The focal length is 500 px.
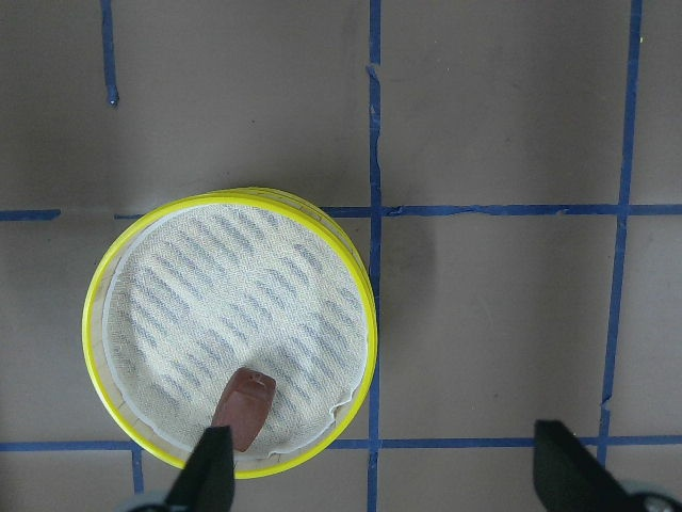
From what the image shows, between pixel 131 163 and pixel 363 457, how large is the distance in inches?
14.59

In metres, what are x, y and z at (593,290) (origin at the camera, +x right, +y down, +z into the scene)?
(0.244, 0.034, 0.484)

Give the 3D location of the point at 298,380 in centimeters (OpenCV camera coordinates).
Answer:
(-3.6, 10.2, 40.7)

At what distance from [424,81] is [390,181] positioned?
95 millimetres

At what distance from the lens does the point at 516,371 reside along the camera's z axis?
0.497m

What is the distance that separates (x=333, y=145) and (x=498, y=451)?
13.88 inches

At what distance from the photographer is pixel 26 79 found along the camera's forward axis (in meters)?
0.453

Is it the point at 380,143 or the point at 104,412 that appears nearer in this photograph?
the point at 380,143

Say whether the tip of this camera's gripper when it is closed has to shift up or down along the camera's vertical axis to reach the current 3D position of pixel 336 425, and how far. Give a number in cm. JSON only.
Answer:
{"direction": "down", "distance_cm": 7.3}

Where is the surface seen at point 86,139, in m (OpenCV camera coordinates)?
(-0.239, -0.109, 0.462)

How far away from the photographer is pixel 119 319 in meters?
0.393

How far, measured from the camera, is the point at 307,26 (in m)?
0.445

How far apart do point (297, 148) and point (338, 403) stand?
0.231 metres

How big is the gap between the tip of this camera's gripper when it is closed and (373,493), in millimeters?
407

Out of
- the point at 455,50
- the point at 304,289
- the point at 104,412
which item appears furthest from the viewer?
the point at 104,412

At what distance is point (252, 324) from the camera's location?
40.1 centimetres

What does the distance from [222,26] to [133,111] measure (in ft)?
0.369

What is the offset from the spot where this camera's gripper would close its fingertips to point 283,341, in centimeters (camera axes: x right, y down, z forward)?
(-6.0, 1.2, 24.3)

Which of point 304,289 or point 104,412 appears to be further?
point 104,412

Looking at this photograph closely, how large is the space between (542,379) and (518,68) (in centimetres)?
30.1

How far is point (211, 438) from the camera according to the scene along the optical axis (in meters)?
0.135

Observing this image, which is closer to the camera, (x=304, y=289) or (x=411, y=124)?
(x=304, y=289)

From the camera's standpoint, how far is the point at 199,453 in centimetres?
12.7

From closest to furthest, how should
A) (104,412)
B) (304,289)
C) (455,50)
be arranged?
(304,289) < (455,50) < (104,412)

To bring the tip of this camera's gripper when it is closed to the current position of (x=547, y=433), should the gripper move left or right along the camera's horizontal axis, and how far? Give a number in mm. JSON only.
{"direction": "right", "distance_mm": 45}

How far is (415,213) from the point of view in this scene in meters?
0.472

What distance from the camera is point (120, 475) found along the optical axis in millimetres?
518
